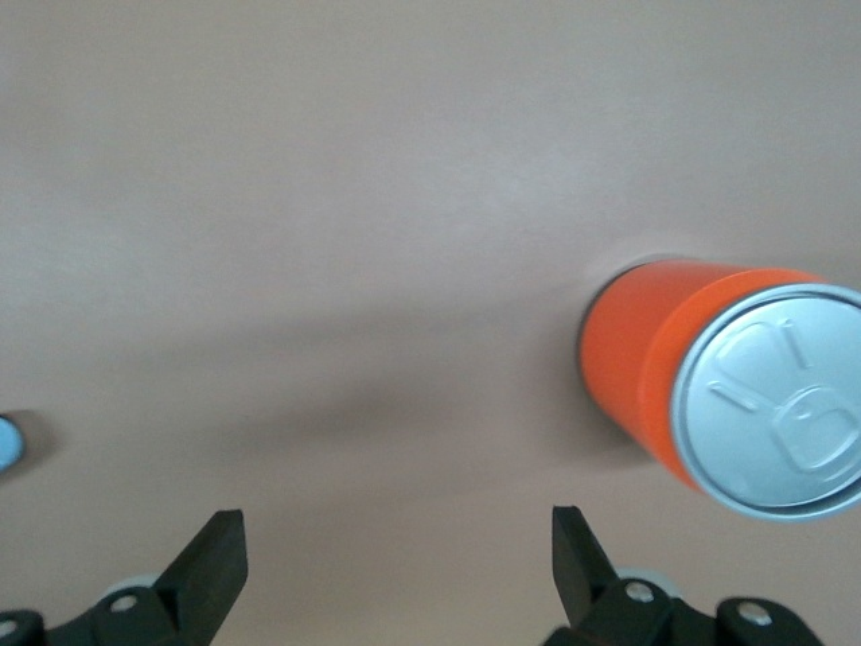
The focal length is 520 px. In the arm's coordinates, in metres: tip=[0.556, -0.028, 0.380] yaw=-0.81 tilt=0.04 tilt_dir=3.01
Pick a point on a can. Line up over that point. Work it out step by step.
Can: pixel (724, 366)
Spot straight below the gripper: (432, 329)
Error right in the picture ≈ 0.199 m
Error up in the picture ≈ 0.003 m
Picture right, in the arm's axes = (cos(yaw), sin(yaw)) = (cos(-0.81), sin(-0.81)) = (0.689, -0.724)
Picture up, in the arm's axes = (-sin(yaw), cos(yaw)) = (0.724, 0.689)
Move = error right · picture right + error up · picture up = 0.199 · (0.689, -0.724) + 0.003 · (0.724, 0.689) = (0.139, -0.142) m
Target = tip + move = (0.556, -0.028) + (0.139, -0.142) = (0.695, -0.170) m
Length of the move = √(0.139² + (-0.142)²) = 0.199 m
Lined up already (within 0.02 m)? 0.199 ≥ 0.02, so no
